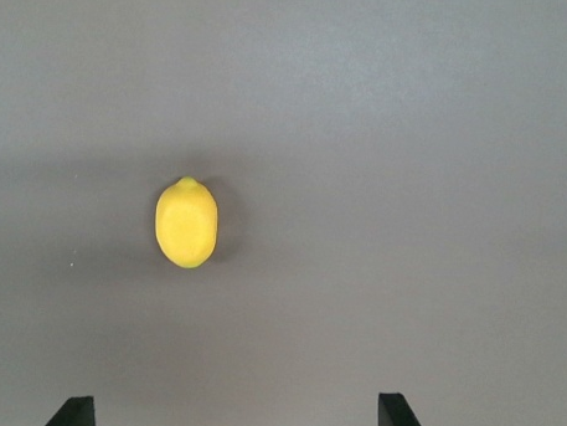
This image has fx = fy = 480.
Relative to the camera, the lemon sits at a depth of 467 millimeters.
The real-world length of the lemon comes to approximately 91 millimeters.
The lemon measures 59 millimeters across.
